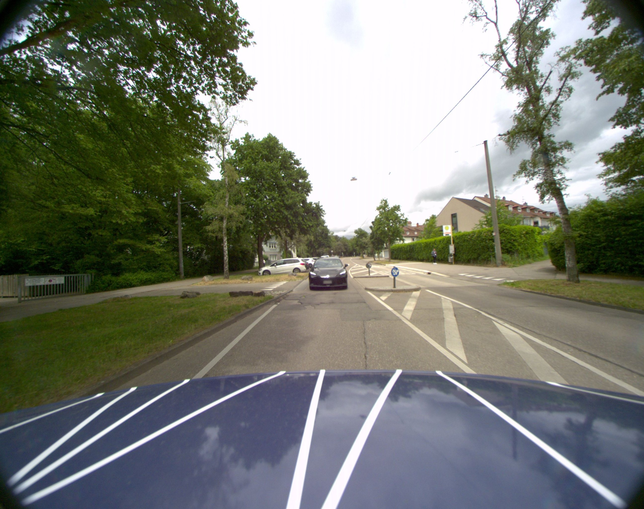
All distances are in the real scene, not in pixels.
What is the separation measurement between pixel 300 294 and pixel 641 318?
9812mm

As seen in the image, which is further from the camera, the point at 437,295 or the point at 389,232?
the point at 389,232

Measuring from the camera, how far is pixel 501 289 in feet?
34.9

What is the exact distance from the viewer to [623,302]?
256 inches

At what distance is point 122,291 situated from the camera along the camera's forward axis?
15.0m

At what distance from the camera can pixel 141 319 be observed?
252 inches

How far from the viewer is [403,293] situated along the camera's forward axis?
35.4ft

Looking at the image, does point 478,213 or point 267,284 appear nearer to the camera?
point 267,284

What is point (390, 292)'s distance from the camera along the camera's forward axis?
36.7 feet

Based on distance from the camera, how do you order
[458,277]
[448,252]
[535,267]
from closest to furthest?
1. [458,277]
2. [535,267]
3. [448,252]

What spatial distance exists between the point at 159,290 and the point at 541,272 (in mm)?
23826

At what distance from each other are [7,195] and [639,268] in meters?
26.9

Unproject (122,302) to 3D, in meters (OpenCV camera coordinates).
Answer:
(-8.21, 1.87, 9.23)

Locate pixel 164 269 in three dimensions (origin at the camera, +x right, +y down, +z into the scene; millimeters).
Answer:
(-12905, 995, 18383)

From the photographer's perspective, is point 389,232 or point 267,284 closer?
point 267,284

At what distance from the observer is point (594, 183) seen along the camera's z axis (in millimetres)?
10246

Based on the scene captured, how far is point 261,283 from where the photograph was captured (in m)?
15.2

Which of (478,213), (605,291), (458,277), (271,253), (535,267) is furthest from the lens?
(271,253)

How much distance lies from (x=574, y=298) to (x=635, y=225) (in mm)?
4574

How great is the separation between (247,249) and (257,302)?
25181 millimetres

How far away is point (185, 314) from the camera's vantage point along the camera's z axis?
21.7 feet

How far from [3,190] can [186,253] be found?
45.8 ft

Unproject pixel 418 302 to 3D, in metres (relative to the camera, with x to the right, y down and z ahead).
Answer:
(3.63, 1.74, 8.66)
